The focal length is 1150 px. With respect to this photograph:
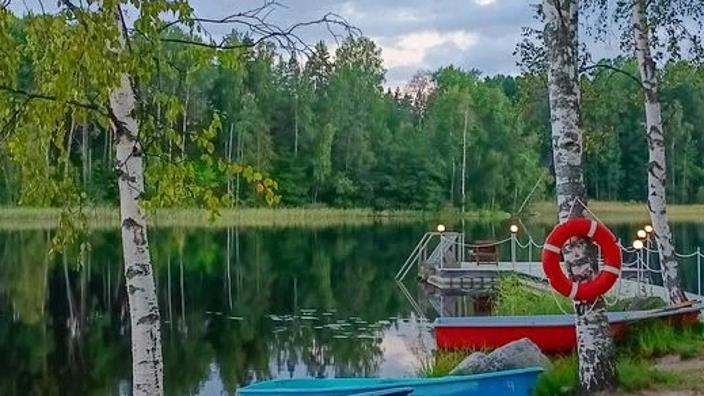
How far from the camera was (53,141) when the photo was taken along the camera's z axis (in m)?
6.13

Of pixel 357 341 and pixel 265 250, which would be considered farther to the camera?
pixel 265 250

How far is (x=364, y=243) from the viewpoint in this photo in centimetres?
4816

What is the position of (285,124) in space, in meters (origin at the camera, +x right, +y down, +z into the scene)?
(-4.29, -4.80, 74.13)

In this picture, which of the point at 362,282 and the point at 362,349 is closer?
the point at 362,349

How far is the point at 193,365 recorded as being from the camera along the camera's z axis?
1711cm

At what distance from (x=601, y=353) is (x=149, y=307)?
18.8 feet

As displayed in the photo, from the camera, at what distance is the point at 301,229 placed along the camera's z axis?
60.3 m

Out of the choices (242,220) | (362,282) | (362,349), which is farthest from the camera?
(242,220)

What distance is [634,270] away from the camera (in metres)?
22.9

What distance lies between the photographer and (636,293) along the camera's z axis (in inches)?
695

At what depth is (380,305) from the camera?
25.4 meters

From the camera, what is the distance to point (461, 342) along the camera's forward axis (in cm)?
1380

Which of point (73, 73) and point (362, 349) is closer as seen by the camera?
point (73, 73)

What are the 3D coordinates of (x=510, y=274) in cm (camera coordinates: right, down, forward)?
(340, 164, 2458)

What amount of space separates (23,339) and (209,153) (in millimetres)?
14638

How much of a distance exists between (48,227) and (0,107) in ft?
155

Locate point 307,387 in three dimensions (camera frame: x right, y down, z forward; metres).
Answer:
(-0.41, 1.75, 10.70)

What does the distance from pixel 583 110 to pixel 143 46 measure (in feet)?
37.7

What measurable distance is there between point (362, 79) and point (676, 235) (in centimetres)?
3127

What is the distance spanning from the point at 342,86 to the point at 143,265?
6689 centimetres

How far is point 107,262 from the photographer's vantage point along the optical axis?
39.8 m

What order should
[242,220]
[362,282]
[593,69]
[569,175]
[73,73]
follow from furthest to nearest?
[242,220] → [362,282] → [593,69] → [569,175] → [73,73]
